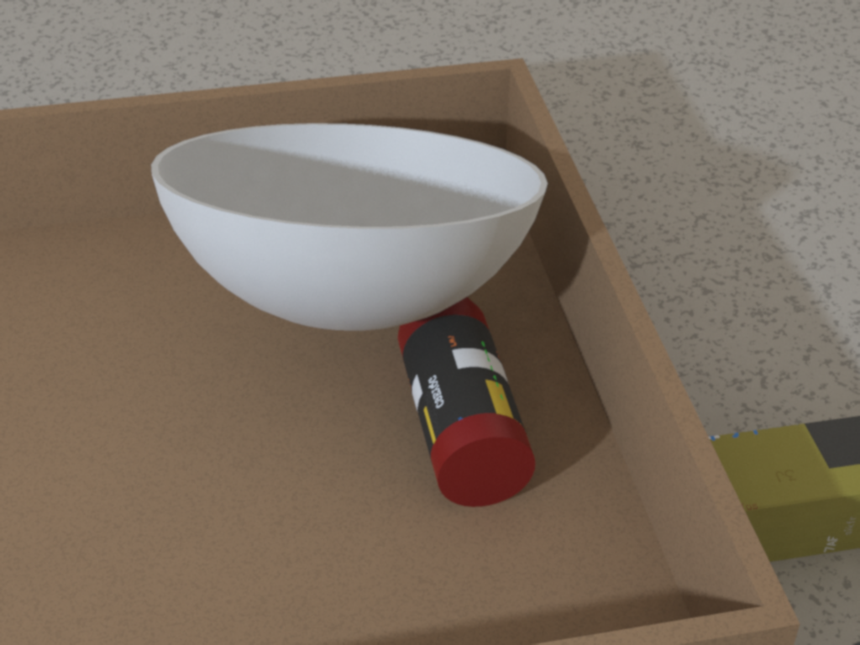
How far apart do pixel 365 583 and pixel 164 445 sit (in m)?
0.13

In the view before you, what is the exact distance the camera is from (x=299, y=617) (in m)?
0.59

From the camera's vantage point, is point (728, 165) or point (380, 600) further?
point (728, 165)

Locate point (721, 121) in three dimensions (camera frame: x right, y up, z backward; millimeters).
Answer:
(184, 127, -885)

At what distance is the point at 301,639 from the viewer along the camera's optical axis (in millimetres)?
581

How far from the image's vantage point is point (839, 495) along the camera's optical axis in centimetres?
59.5

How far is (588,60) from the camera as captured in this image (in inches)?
37.00

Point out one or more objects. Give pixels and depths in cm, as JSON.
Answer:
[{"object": "bottle", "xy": [466, 406], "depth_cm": 62.2}]

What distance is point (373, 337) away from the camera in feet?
2.37

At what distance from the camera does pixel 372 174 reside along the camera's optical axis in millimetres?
732

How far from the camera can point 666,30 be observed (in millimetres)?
971

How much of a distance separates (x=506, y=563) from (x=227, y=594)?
0.399ft

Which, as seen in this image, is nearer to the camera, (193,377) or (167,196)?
(167,196)

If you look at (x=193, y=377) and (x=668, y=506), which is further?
(x=193, y=377)

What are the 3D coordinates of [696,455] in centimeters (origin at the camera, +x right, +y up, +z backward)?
(10.7, -5.4, -56.3)

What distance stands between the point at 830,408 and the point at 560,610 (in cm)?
19.0

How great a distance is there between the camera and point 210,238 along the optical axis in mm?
593

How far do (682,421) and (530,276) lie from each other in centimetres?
20.2
